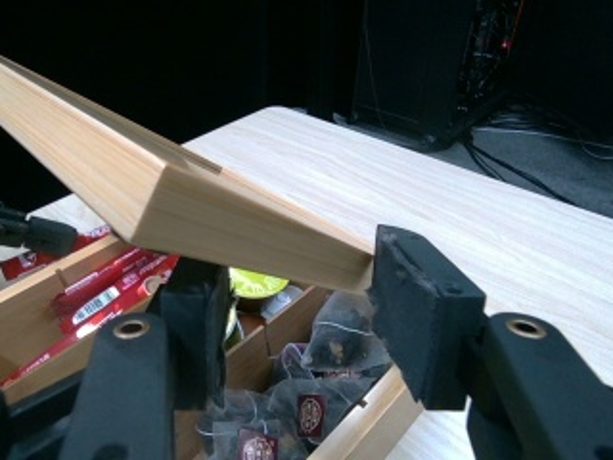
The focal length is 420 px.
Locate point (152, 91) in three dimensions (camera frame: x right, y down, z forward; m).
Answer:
(-0.458, -0.412, 1.193)

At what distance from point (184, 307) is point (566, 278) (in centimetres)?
39.2

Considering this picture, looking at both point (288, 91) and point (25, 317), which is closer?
point (25, 317)

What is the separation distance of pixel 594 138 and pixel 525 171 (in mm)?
441

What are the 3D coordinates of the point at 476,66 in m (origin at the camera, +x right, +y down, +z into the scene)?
(0.672, -0.655, 1.729)

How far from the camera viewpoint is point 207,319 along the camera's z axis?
0.072 meters

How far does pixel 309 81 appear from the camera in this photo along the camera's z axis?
5.457 ft

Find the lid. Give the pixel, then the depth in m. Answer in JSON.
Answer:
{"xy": [148, 181], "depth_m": 0.052}

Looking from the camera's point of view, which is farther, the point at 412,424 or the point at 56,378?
the point at 412,424

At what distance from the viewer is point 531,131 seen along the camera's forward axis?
205.1 cm

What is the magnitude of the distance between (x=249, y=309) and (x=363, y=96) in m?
1.631

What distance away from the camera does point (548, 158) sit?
1.865 m

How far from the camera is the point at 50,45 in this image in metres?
0.928

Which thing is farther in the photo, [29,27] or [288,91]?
[288,91]

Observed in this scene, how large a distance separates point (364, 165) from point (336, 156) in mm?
42

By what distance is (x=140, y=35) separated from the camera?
3.600ft

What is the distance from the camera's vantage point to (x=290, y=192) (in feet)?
1.576

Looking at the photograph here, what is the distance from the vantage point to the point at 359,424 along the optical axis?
196 millimetres
